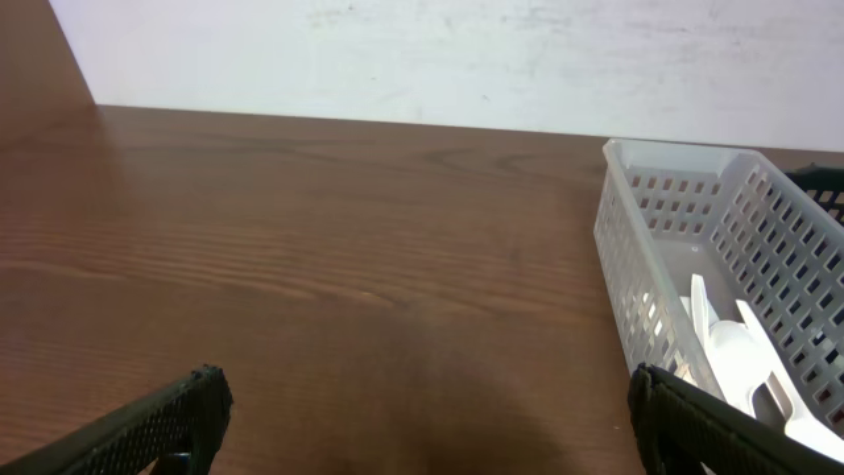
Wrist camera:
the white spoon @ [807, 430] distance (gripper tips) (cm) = 27.0
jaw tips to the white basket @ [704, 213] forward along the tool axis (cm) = 28.3
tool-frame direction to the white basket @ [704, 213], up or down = down
